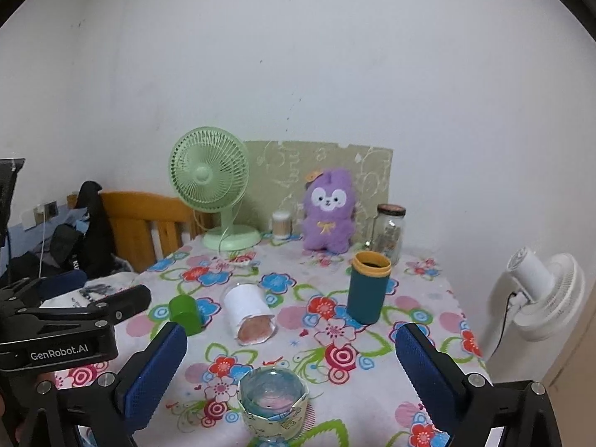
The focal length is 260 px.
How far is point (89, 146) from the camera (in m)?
0.873
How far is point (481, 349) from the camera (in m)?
0.759
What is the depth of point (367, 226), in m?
0.729
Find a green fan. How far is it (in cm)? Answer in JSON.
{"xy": [208, 160], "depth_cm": 55.0}
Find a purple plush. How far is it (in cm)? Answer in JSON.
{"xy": [328, 226], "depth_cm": 64.8}
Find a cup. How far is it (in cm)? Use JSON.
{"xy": [371, 269], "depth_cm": 36.4}
